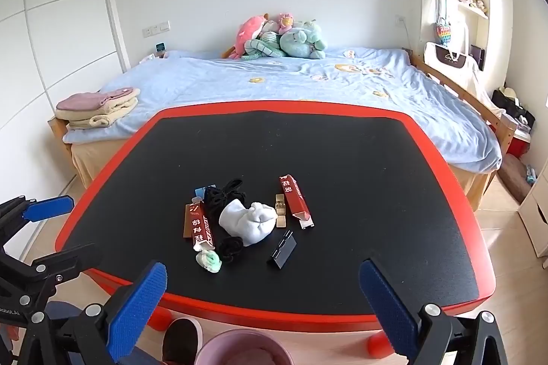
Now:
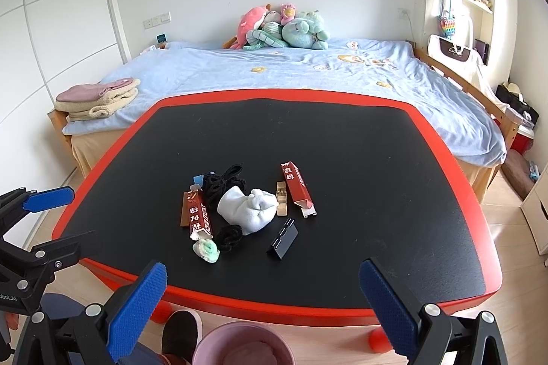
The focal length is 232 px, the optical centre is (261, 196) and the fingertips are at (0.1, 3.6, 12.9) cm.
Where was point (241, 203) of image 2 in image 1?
[242, 215]
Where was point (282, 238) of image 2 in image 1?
[281, 249]
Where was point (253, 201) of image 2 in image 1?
[253, 214]
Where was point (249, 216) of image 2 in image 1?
[250, 228]
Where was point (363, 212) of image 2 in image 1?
[359, 223]
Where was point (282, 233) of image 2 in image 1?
[281, 244]
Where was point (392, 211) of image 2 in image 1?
[387, 221]
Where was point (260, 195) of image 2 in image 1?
[260, 208]
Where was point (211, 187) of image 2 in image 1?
[213, 200]
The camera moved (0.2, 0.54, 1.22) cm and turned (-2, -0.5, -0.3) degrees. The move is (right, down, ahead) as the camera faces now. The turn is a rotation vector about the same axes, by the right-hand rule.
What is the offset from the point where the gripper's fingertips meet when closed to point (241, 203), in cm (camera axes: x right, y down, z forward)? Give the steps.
Same point in image 1: (242, 215)
Lens distortion: small
Corrected for the turn = (242, 215) rotated by (2, 0.5, 0.3) degrees = (244, 207)
Disparity in y = 207 - 203 = 4 px, too small to triangulate
Depth by eye ~ 25.9 cm
Right of the camera = (x - centre x) * depth / focal length = (241 - 261) * 25.9 / 232 = -2.2 cm
Down from the camera = (y - centre y) * depth / focal length = (203 - 196) * 25.9 / 232 = 0.8 cm
From the fingertips = (right, down, depth) - fingertips = (-2.2, 0.8, 25.9) - (0.1, 3.6, 12.9) = (-2.3, -2.8, 13.0) cm
Between the fingers? no
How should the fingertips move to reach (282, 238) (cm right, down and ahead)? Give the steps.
Same point in image 1: (281, 249)
Lens distortion: small
Corrected for the turn = (281, 249) rotated by (2, 0.5, 0.3) degrees = (283, 241)
Disparity in y = 241 - 238 = 3 px, too small to triangulate
Depth by eye ~ 23.5 cm
Right of the camera = (x - centre x) * depth / focal length = (282 - 261) * 23.5 / 232 = 2.1 cm
Down from the camera = (y - centre y) * depth / focal length = (238 - 196) * 23.5 / 232 = 4.3 cm
From the fingertips = (right, down, depth) - fingertips = (2.1, 4.3, 23.5) - (0.1, 3.6, 12.9) = (2.0, 0.7, 10.6) cm
Between the fingers? no
